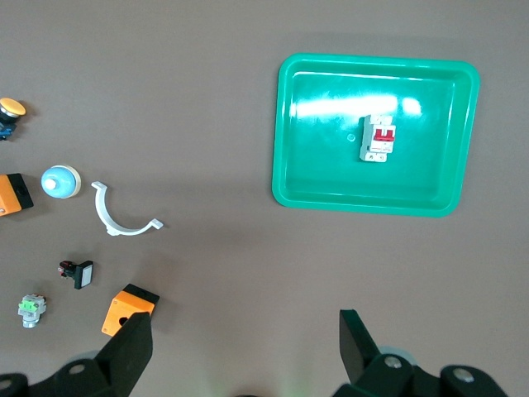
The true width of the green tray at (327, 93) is 329 mm.
